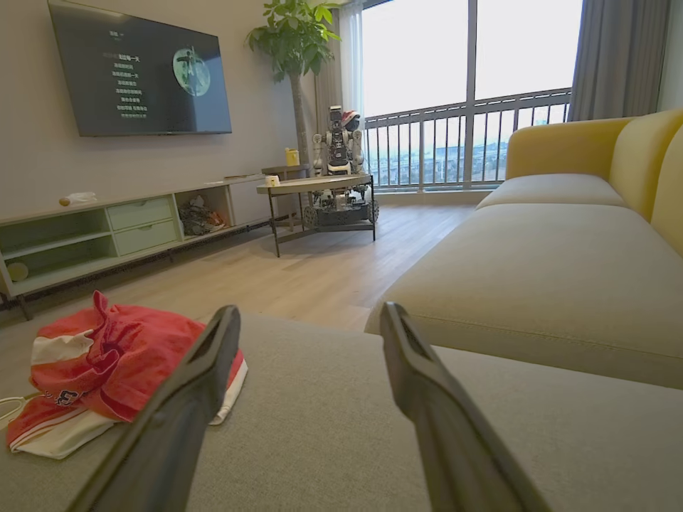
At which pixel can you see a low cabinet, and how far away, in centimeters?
(97, 235), 173.9 centimeters

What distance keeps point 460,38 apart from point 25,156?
318.3 cm

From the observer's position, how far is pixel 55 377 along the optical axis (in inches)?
13.08

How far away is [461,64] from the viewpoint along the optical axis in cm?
301.0

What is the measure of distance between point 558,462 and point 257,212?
251.1 cm

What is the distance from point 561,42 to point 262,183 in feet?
7.835

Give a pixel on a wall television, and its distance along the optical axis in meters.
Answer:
(141, 74), 2.002 meters

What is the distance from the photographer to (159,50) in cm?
208.8

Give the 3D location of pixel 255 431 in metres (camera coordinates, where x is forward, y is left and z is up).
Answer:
(0.328, 0.082, -0.167)

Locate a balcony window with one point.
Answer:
[467,86]

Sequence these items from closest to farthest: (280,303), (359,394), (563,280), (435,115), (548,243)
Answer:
(359,394)
(563,280)
(548,243)
(280,303)
(435,115)

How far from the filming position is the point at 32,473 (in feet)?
0.954

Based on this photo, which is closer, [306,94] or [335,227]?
[335,227]

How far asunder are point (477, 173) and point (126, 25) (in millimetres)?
2795

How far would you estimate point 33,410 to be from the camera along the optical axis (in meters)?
0.354

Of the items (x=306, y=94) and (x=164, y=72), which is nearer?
(x=164, y=72)

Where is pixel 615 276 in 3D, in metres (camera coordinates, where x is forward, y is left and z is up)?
(0.682, -0.495, -0.038)

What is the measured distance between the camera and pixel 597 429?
0.315 m

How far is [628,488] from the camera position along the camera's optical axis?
0.256m

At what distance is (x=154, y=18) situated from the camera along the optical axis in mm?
2116
